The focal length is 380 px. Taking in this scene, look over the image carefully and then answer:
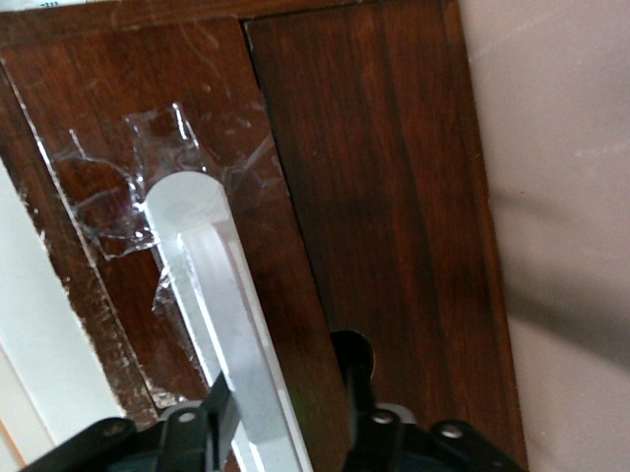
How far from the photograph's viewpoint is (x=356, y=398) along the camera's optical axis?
0.128 metres

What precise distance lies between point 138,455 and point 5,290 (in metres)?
0.115

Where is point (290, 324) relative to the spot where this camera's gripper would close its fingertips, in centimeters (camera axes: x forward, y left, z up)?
(0.8, 0.0, 1.5)

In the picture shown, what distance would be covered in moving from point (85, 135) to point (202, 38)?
5.6 centimetres

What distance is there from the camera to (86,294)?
0.489ft

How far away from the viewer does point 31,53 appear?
128 millimetres

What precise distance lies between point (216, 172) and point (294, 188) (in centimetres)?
3.8

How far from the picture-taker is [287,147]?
0.168 meters

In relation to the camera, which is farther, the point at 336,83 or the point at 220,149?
the point at 336,83

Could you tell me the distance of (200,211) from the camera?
0.442 ft

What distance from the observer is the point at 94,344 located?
6.06 inches

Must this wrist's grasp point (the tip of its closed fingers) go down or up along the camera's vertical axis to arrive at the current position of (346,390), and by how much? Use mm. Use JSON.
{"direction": "down", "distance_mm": 21}

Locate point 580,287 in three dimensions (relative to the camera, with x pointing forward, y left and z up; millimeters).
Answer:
(188, -130, -23)

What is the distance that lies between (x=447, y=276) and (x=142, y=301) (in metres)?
0.159

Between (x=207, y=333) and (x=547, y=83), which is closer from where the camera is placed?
(x=207, y=333)

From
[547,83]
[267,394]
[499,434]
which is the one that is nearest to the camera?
[267,394]

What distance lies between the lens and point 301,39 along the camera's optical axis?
0.162 metres

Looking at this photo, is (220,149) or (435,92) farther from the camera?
(435,92)

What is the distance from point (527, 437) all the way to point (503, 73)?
9.54 inches

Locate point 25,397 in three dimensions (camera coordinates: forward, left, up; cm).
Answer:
(17.7, 13.6, -7.3)

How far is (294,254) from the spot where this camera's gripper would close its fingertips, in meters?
0.047

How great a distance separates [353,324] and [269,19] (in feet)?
0.482

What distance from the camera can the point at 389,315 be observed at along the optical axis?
20.7 centimetres

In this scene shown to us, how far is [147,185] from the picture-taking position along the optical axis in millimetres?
143

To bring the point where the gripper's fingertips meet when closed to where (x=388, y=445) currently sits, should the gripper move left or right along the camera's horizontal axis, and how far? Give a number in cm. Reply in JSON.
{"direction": "right", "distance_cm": 3.0}

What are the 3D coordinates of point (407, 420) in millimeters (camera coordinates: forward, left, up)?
(120, -28, -57)

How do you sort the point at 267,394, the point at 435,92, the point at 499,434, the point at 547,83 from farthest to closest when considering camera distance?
the point at 499,434 > the point at 435,92 > the point at 547,83 > the point at 267,394
